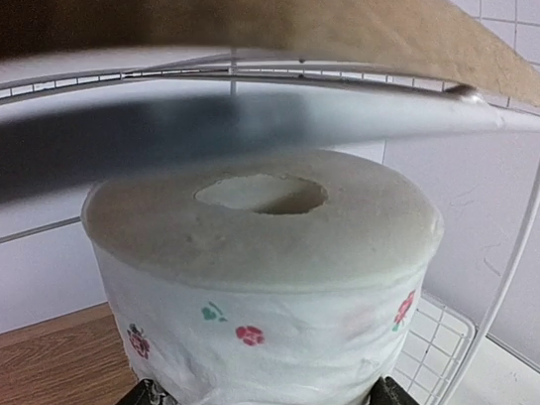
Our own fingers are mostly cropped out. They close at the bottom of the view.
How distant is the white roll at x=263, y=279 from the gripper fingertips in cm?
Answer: 5.1 cm, roughly.
